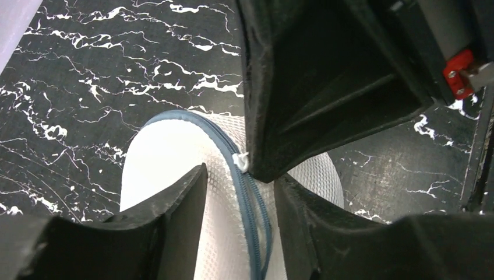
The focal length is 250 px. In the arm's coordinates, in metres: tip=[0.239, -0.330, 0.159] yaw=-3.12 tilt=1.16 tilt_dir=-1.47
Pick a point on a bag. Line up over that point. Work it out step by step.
Bag: at (186, 138)
Going straight down, the gripper lands at: (239, 174)
Gap right in the image ≈ -0.035 m
Gap up in the image ≈ 0.023 m
Image right, in the arm's axes = (cos(yaw), sin(yaw)) = (cos(-3.12), sin(-3.12)) = (-1.000, -0.022)
Image up, in the arm's axes = (-sin(yaw), cos(yaw)) = (0.022, -1.000)
Move = gap right × image right + gap up × image up = -0.035 × (-1.000, -0.022) + 0.023 × (0.022, -1.000) = (0.036, -0.022) m
New position = tip + move = (0.239, -0.330) + (0.036, -0.022) = (0.275, -0.352) m
Distance to move = √(0.036² + (-0.022)²) = 0.042 m
Lined up before moving (within 0.02 m)? 0.042 ≥ 0.02, so no
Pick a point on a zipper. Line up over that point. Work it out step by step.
Zipper: at (237, 160)
Going straight down, the gripper lands at: (239, 174)
Gap right in the image ≈ 0.005 m
Gap up in the image ≈ 0.003 m
Image right, in the arm's axes = (cos(yaw), sin(yaw)) = (cos(-3.12), sin(-3.12)) = (-1.000, -0.022)
Image up, in the arm's axes = (-sin(yaw), cos(yaw)) = (0.022, -1.000)
Move = gap right × image right + gap up × image up = 0.005 × (-1.000, -0.022) + 0.003 × (0.022, -1.000) = (-0.005, -0.003) m
New position = tip + move = (0.239, -0.330) + (-0.005, -0.003) = (0.234, -0.333) m
Distance to move = √((-0.005)² + (-0.003)²) = 0.006 m
Lined up before moving (within 0.02 m)? 0.006 < 0.02, so yes
